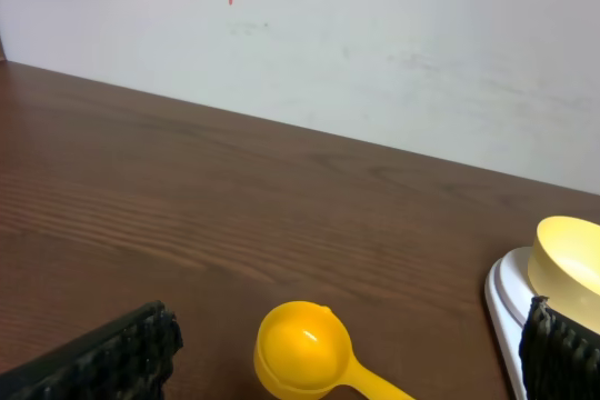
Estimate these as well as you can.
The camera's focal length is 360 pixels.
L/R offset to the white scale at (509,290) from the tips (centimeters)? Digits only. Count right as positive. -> +14.1
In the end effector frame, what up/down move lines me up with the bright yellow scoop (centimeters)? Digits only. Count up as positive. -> -13.1
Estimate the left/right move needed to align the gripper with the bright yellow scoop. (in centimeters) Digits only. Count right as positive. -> -3.0
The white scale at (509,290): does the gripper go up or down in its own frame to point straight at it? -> down
